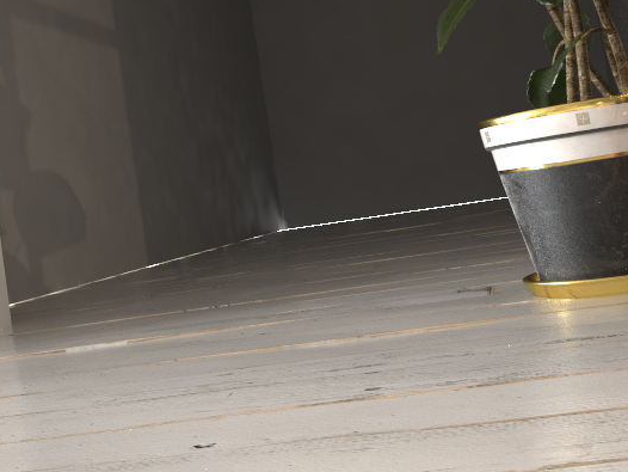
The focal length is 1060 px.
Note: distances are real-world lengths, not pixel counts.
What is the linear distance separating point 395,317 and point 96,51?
11.3 feet

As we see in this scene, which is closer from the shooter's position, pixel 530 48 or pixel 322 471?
pixel 322 471

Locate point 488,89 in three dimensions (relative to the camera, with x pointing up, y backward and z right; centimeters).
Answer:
(113, -805, 134)

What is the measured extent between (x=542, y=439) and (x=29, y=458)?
52 centimetres

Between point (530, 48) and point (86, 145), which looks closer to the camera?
point (86, 145)

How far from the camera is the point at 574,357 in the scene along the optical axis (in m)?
1.15

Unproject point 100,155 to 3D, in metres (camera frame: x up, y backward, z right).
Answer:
(0.36, -4.75, -0.96)

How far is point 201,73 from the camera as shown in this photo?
6.59 metres

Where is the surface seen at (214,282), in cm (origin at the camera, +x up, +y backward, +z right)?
(-14, -329, -31)

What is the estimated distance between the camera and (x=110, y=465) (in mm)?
978

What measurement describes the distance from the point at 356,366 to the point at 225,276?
2225 mm

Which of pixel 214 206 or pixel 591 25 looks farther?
pixel 591 25

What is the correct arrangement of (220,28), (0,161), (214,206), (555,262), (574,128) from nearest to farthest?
(574,128)
(555,262)
(0,161)
(214,206)
(220,28)

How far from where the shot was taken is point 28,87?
4.09m

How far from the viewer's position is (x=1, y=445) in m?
1.17

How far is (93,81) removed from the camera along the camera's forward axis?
15.7ft

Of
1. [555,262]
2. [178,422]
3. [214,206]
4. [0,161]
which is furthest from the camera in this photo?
[214,206]

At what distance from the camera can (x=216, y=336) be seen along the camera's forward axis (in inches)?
73.8

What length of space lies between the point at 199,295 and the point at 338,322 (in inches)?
43.5

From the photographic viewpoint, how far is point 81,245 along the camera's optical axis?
14.5 feet

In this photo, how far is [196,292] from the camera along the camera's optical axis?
9.86ft

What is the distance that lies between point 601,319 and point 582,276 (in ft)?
0.77

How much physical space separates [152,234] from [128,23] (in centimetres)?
109
